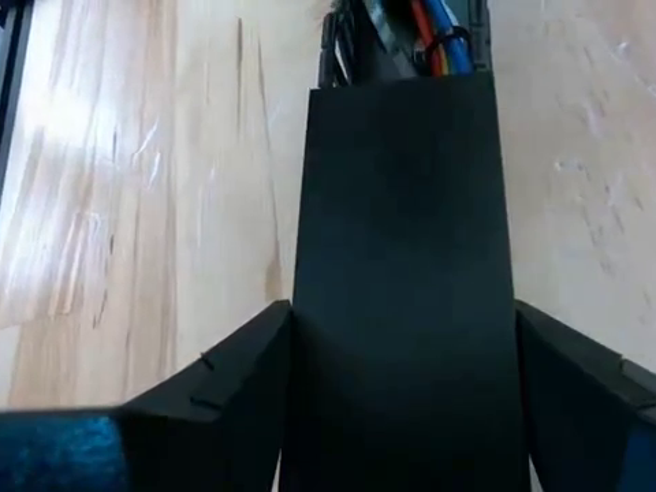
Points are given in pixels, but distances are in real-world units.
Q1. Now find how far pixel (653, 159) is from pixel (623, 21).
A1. 5.7 centimeters

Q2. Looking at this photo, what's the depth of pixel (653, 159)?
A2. 13.2 centimeters

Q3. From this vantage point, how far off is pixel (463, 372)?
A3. 8.2 centimeters

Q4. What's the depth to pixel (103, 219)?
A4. 20.4 centimeters

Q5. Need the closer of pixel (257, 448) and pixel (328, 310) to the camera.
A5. Pixel (257, 448)

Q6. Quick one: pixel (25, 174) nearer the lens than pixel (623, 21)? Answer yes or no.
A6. No

